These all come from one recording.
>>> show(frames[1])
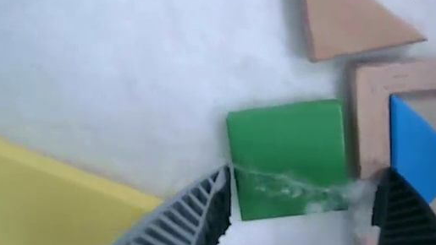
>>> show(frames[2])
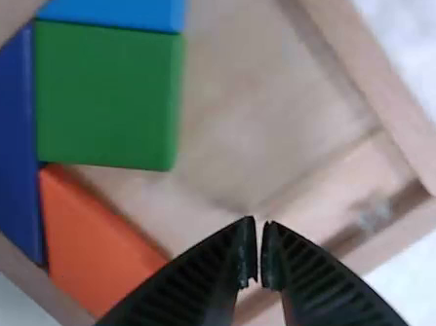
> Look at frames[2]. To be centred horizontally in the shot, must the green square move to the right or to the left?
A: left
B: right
B
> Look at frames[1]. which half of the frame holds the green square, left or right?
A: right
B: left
A
